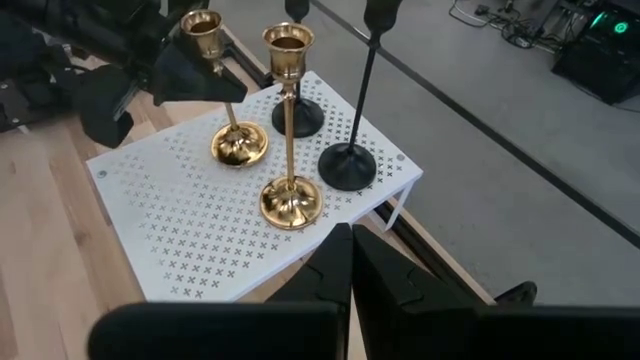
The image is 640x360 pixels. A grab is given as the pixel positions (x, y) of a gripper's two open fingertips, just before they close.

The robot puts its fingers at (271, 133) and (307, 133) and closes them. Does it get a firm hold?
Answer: Yes

